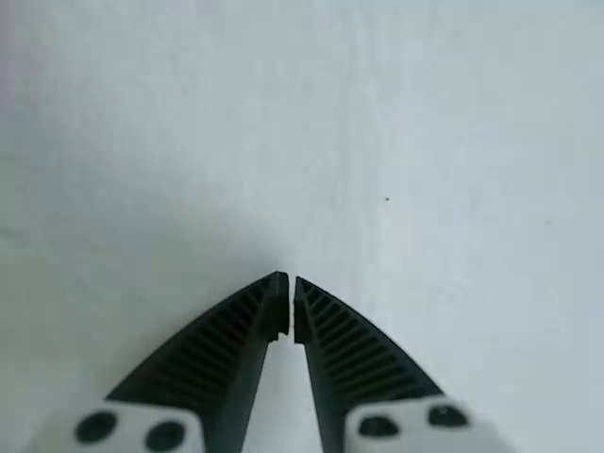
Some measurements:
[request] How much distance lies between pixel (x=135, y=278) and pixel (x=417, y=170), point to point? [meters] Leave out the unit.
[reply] 0.09
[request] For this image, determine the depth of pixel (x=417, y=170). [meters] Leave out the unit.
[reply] 0.13
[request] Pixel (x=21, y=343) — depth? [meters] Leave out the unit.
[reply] 0.12
